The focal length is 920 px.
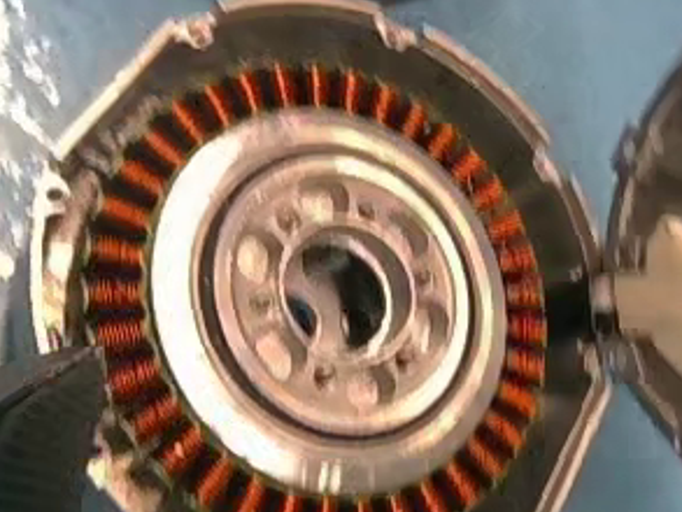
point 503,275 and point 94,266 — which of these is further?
point 503,275

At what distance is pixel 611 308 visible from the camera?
0.158 meters

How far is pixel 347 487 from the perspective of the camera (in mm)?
139

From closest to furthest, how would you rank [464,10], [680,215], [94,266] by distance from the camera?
[94,266] < [680,215] < [464,10]

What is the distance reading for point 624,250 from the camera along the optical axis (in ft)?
0.520

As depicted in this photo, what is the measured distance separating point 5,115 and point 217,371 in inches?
2.46

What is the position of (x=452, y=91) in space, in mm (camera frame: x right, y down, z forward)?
(20, -29, 167)

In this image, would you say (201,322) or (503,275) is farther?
(503,275)

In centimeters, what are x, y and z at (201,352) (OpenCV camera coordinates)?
(-2.0, 1.4, 13.4)

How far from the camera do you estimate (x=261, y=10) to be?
145 mm

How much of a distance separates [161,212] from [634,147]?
0.082 m

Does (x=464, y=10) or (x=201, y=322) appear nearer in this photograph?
(x=201, y=322)

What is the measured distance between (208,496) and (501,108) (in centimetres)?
8.6

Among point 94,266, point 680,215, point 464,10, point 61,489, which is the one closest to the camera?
point 61,489

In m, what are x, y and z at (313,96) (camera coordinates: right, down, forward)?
(-0.005, -0.027, 0.154)

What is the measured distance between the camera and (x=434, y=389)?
0.149 metres

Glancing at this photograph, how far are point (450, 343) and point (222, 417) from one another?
41 millimetres

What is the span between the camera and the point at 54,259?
0.409 ft

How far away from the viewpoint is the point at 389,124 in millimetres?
161

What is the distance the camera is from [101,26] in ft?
0.562

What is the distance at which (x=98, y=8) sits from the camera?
172 millimetres

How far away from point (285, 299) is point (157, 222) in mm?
23

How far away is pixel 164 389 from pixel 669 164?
0.092 m
